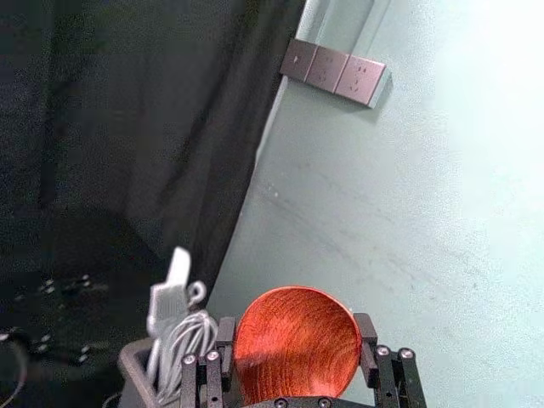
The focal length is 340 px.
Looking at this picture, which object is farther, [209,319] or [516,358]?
[516,358]

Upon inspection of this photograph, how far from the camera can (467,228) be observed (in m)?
0.631

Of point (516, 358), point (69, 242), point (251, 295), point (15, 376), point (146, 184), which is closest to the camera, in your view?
point (15, 376)

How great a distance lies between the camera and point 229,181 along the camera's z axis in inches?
36.29

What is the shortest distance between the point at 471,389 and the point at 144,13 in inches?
38.44

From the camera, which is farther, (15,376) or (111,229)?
(111,229)

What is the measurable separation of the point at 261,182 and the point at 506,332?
2.093 feet

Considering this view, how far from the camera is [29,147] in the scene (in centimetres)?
66.6

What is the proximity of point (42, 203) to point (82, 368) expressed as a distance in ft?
1.470

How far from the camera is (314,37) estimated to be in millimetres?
811

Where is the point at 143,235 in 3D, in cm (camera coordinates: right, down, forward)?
(-35.7, 8.6, 92.9)

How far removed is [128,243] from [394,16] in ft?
2.501

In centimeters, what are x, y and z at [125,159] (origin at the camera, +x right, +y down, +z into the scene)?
(-35.2, -11.0, 80.3)

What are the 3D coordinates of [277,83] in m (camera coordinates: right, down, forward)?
(0.015, -0.313, 0.863)

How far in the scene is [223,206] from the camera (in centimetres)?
94.0

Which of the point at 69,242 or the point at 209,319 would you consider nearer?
the point at 209,319

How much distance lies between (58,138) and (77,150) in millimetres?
47

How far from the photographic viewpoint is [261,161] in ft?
3.077

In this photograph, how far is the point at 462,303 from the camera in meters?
0.641

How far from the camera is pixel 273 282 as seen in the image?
36.42 inches

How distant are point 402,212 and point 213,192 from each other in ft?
1.631

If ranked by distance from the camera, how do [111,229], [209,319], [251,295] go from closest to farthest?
[209,319]
[111,229]
[251,295]

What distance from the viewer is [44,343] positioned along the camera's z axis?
14.05 inches
